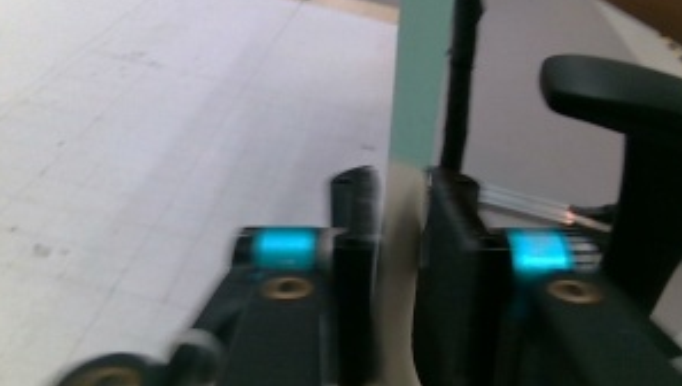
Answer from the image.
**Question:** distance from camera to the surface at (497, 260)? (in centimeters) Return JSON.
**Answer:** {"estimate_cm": 6.9}

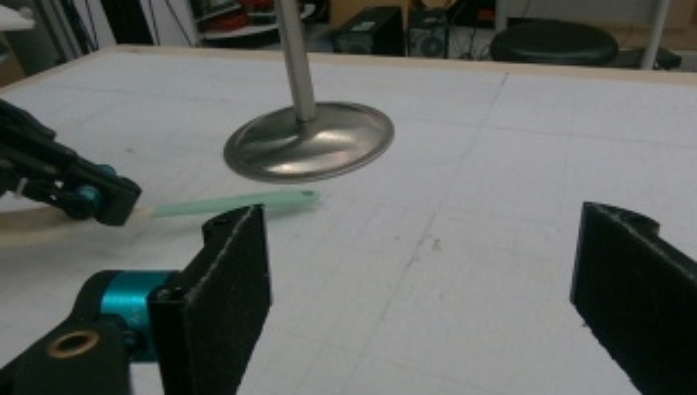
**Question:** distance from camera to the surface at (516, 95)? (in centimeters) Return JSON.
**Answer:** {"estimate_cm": 44.3}

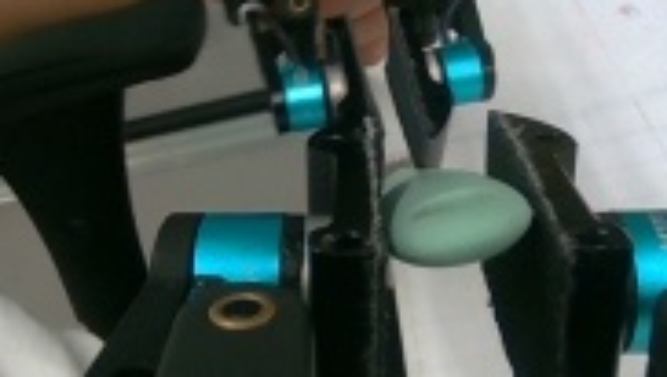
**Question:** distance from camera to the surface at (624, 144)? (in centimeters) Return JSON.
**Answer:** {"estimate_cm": 34.5}

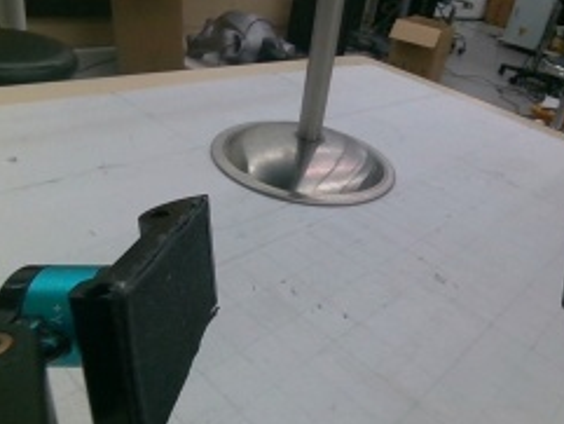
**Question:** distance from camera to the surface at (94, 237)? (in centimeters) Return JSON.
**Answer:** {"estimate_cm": 28.7}

